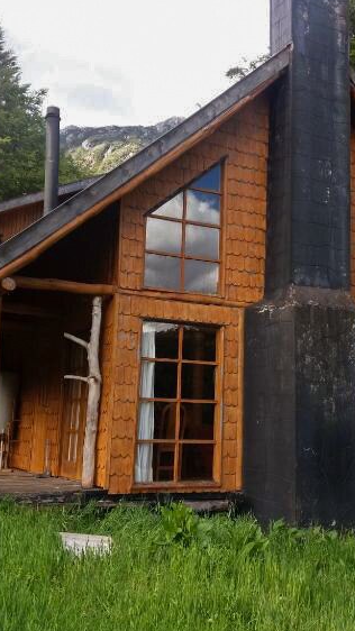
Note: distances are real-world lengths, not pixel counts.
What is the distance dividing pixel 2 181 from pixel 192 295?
22.7 meters

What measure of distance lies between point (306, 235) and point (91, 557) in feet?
18.0

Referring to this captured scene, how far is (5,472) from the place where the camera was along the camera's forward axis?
40.0ft

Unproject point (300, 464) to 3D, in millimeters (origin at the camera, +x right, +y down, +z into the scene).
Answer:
(1541, 1862, 8822)

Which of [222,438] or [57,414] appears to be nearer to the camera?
[222,438]

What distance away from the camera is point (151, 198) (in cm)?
956

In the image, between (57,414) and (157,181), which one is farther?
(57,414)

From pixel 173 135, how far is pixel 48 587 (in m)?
5.59

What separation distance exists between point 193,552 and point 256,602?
0.88m

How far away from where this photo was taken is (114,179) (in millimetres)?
8257

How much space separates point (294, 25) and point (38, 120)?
2618 cm

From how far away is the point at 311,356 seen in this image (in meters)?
9.15

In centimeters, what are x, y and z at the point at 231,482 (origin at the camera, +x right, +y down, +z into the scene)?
(74, 227, 964)

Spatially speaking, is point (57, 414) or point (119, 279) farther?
point (57, 414)

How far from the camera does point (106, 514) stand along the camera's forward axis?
847 centimetres

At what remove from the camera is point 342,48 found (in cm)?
1053

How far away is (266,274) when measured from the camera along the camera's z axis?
10.2m

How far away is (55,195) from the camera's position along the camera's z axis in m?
11.3

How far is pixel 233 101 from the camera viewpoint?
9406 millimetres

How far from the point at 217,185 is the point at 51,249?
130 inches

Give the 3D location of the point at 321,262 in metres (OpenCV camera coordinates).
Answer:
(2.02, -0.75, 9.78)
